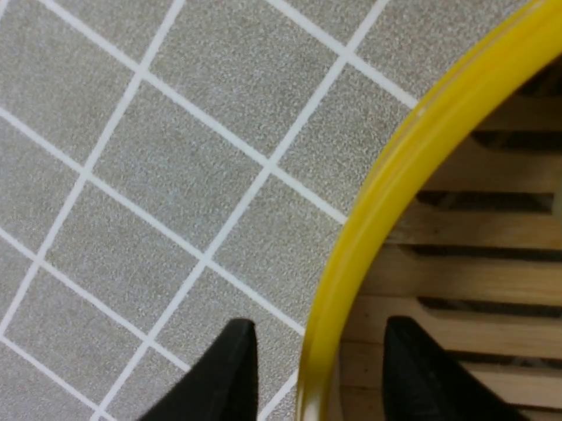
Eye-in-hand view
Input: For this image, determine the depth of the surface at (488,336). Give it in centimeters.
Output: 13.5 cm.
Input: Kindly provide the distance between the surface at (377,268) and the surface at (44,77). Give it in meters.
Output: 0.122 m.
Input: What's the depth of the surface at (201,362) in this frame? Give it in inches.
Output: 3.7 in.
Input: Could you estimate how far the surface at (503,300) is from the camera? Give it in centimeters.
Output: 13.2 cm.
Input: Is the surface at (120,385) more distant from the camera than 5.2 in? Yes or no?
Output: Yes.
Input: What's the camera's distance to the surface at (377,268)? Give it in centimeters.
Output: 13.7 cm.
